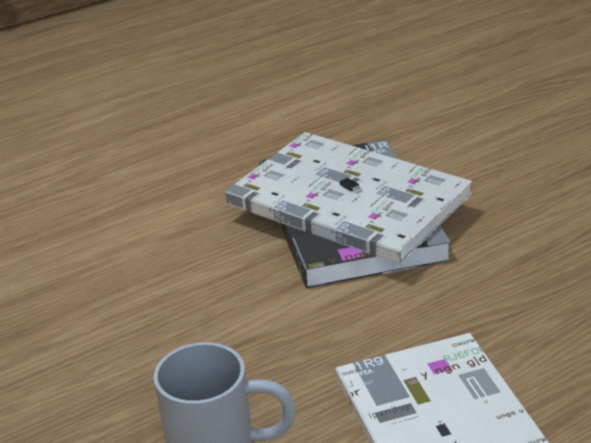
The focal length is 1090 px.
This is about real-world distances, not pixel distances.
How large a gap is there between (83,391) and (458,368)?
328 millimetres

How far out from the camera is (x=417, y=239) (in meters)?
1.067

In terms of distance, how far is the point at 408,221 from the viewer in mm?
1077

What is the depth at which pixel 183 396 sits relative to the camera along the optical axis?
2.895ft

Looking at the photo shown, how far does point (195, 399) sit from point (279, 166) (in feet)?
1.186

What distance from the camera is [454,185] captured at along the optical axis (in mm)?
1126

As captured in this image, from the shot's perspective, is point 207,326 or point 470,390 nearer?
point 470,390

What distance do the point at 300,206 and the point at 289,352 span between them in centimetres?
18.6

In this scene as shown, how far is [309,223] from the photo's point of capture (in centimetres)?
109.2

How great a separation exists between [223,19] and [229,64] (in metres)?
0.156

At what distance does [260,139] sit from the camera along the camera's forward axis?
131.2 cm

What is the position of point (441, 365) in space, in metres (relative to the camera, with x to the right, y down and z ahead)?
(0.126, 0.124, 0.937)

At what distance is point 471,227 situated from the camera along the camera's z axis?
1130 mm

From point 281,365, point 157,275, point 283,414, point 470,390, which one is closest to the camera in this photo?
point 283,414

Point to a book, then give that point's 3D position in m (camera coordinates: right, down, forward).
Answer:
(342, 213), at (0.047, -0.008, 1.096)

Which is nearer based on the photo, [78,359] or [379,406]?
[379,406]

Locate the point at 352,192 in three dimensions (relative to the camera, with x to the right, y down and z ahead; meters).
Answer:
(0.059, -0.030, 1.128)

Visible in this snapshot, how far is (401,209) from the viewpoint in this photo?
1.096 meters
